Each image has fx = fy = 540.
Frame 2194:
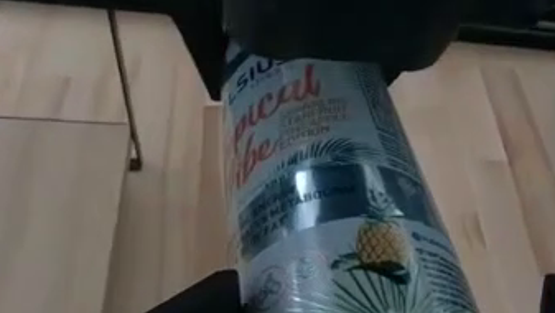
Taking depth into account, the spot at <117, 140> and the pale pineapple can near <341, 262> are thirty-one centimetres apart.
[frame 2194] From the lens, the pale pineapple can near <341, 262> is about eleven centimetres away.
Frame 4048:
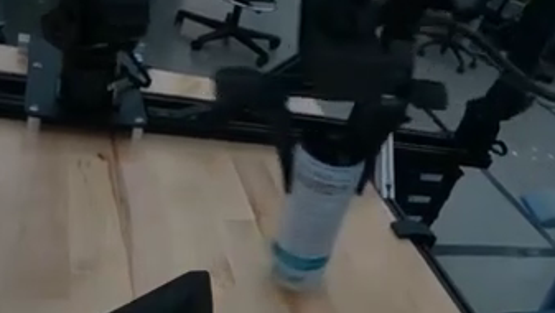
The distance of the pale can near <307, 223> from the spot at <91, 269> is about nineteen centimetres.
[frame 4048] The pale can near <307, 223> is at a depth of forty-seven centimetres.
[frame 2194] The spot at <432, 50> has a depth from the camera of ten centimetres.
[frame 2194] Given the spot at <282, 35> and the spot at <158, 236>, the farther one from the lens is the spot at <158, 236>.
